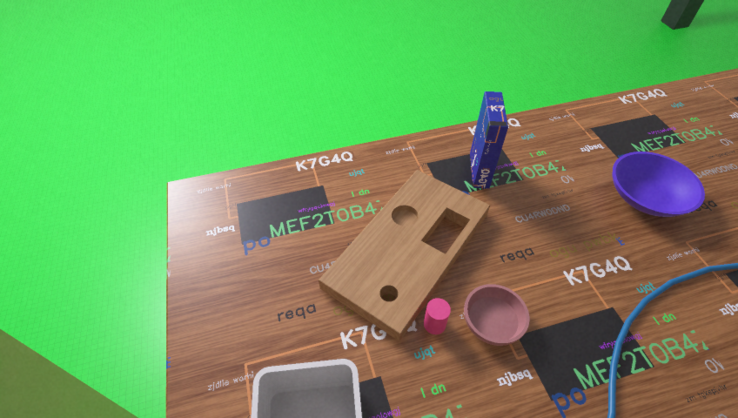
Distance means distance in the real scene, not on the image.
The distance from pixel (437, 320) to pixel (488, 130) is 18 cm.
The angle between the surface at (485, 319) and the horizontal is 0°.
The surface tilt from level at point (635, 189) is 0°.
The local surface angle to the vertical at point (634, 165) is 37°.
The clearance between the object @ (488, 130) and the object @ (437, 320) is 15 cm.
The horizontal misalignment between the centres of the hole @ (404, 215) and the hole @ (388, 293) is 8 cm.
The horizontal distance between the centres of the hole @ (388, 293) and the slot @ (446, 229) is 9 cm.
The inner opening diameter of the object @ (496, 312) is 5 cm.
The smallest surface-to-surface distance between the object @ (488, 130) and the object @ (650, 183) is 12 cm.
